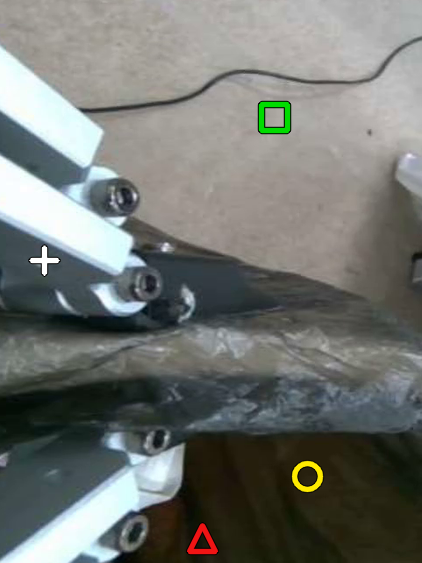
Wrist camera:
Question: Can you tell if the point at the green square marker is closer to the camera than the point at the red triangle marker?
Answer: no

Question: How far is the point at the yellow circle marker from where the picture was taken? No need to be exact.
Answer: Depth: 21 centimetres.

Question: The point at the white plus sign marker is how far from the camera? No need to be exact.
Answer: Maybe 9 centimetres.

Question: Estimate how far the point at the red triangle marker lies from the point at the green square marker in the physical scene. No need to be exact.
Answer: I'd say 65 centimetres.

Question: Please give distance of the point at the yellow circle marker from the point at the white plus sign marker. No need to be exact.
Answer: roughly 17 centimetres

